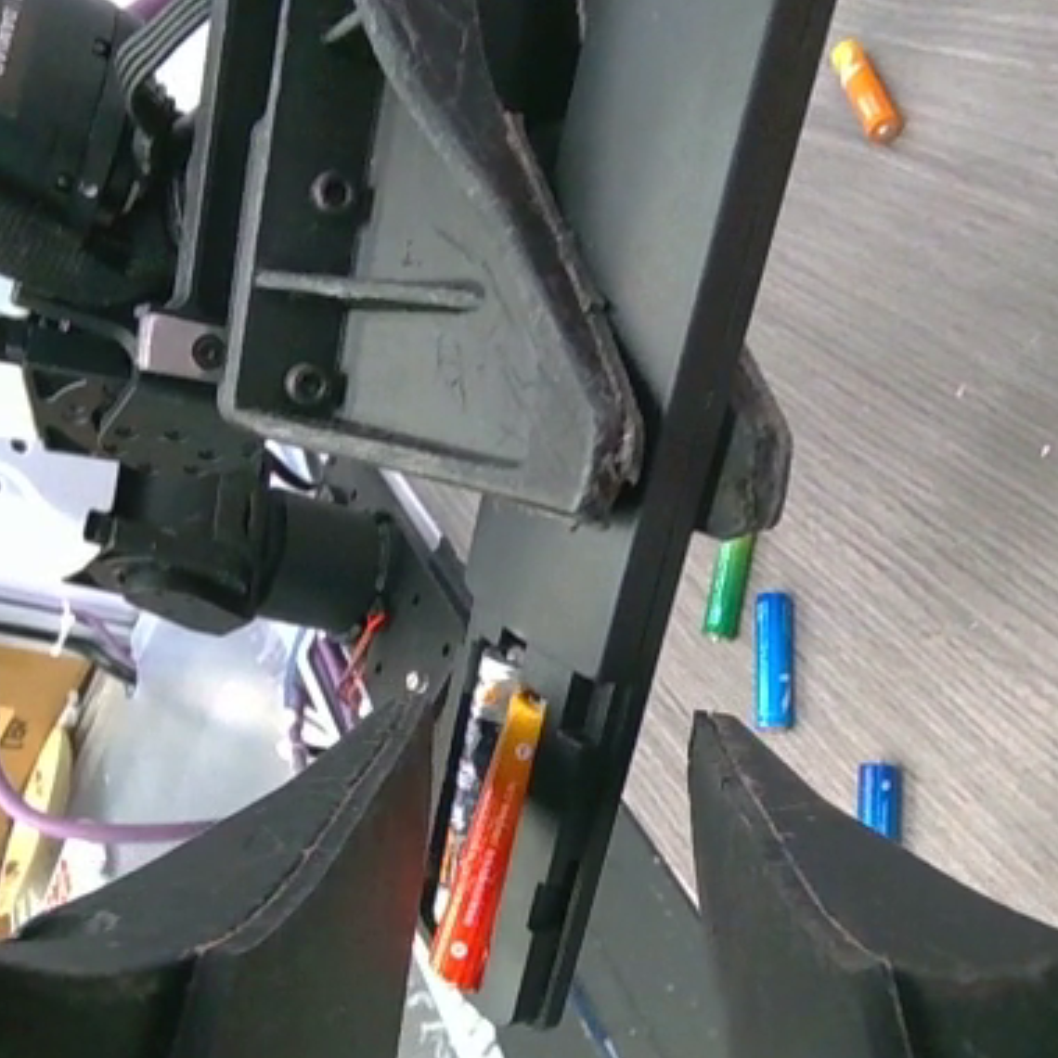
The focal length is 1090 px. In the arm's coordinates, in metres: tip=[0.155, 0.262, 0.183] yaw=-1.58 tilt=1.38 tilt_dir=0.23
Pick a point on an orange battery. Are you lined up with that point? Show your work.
Orange battery: at (466, 928)
Going straight down, the gripper lands at: (557, 723)
Gap right in the picture ≈ -0.015 m
Gap up in the picture ≈ -0.026 m
Picture right, in the arm's axes = (cos(yaw), sin(yaw)) = (cos(-1.58), sin(-1.58)) = (-0.009, -1.000)
Picture up, in the arm's axes = (-sin(yaw), cos(yaw)) = (1.000, -0.009)
Move = gap right · picture right + gap up · picture up = -0.015 · (-0.009, -1.000) + (-0.026) · (1.000, -0.009) = (-0.026, 0.015) m
Goal = tip + move = (0.155, 0.262) + (-0.026, 0.015) = (0.129, 0.277) m
Distance to move = √((-0.026)² + 0.015²) = 0.030 m
Lined up (within 0.02 m)? 0.030 ≥ 0.02, so no
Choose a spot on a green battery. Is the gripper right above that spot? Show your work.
Green battery: at (714, 627)
Going straight down, the gripper lands at: (557, 723)
Gap right in the picture ≈ -0.113 m (measured parallel to the ground, though from here the point appears right of the landing spot)
Gap up in the picture ≈ 0.083 m
Picture right, in the arm's axes = (cos(yaw), sin(yaw)) = (cos(-1.58), sin(-1.58)) = (-0.009, -1.000)
Picture up, in the arm's axes = (-sin(yaw), cos(yaw)) = (1.000, -0.009)
Move = gap right · picture right + gap up · picture up = -0.113 · (-0.009, -1.000) + 0.083 · (1.000, -0.009) = (0.084, 0.112) m
Goal = tip + move = (0.155, 0.262) + (0.084, 0.112) = (0.239, 0.374) m
Distance to move = √(0.084² + 0.112²) = 0.140 m
Lined up (within 0.02 m)? 0.140 ≥ 0.02, so no
